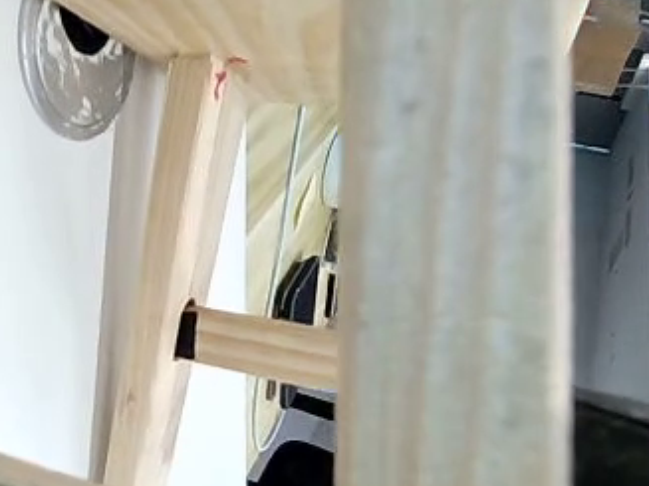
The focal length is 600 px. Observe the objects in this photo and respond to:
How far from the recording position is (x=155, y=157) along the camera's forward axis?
0.792ft

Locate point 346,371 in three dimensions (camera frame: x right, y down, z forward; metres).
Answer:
(0.002, 0.013, 0.060)

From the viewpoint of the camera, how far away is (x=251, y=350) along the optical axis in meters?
0.269

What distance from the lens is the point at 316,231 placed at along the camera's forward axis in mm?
579

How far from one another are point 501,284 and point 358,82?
2.4cm

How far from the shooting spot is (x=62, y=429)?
213 millimetres

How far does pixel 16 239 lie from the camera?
0.180m

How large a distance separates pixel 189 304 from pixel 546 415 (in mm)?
230

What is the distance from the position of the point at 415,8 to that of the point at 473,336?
3.1 centimetres

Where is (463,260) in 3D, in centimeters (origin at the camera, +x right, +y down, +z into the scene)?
(1.3, 0.2, 5.9)

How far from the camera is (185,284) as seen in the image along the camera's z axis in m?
0.265

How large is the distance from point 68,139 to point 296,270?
35.8 cm

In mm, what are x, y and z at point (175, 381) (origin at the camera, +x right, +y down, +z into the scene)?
(-66, 61, 257)

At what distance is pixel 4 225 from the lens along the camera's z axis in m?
0.174

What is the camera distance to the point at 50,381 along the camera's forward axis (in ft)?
0.672

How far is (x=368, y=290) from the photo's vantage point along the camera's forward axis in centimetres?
6.1
